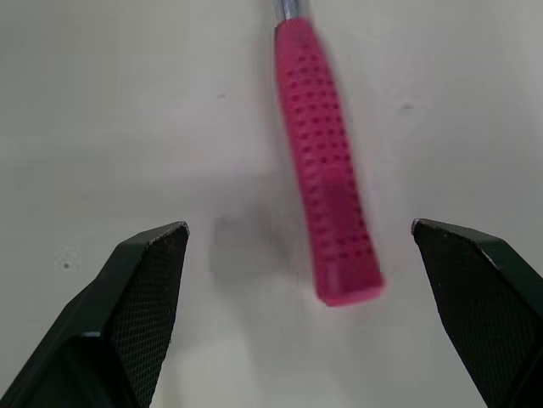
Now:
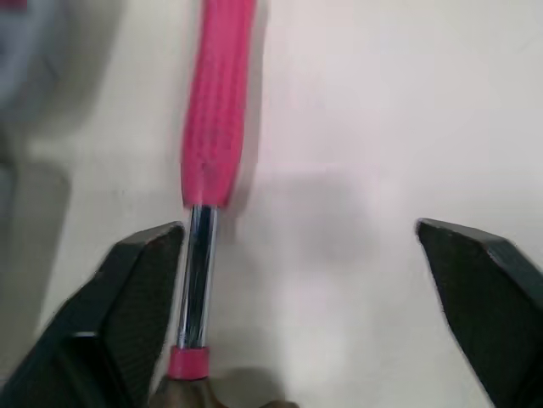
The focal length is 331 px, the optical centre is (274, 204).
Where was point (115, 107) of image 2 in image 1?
out of view
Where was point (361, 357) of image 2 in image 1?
out of view
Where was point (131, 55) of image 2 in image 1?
out of view
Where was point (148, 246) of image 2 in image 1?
on the gripper
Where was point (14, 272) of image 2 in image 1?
out of view
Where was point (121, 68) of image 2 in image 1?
out of view
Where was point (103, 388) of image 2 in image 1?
on the gripper
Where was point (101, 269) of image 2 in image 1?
on the gripper
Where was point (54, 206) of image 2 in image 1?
out of view
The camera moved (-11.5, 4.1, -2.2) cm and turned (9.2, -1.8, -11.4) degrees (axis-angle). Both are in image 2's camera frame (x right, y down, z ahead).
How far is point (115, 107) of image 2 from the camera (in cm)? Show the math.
In image 1: out of view, so can't triangulate
Depth: about 12.4 cm
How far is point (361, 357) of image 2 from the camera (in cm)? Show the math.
In image 1: out of view, so can't triangulate
Depth: about 10.7 cm
